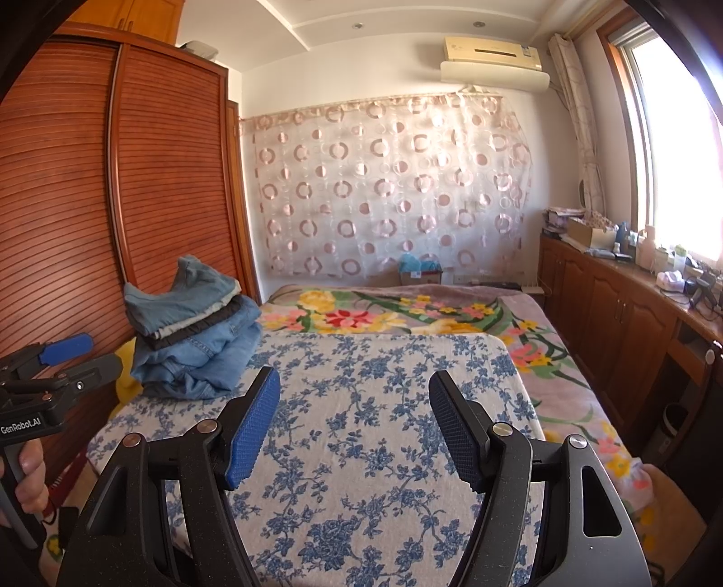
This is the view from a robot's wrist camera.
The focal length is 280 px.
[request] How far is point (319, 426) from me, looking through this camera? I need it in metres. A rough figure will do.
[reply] Around 0.35 metres.
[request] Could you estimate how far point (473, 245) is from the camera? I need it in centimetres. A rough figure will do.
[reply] Around 199 centimetres.
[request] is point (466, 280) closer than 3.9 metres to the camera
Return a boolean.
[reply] True
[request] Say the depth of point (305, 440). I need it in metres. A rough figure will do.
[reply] Around 0.33 metres.
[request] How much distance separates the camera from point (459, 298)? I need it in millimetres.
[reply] Around 1373 millimetres.
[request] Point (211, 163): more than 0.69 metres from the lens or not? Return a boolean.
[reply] True
